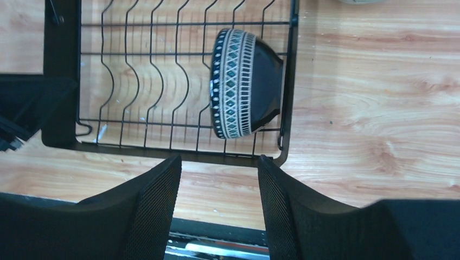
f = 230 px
Q1. In the approach direction, what's the distance between the fingertips and the dark bowl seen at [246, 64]? Tell me briefly.
A1. About 8.8cm.

Q2. How far is the dark bowl laterally from where the fingertips are? Tell me briefly.
A2. 2.2cm right, more or less.

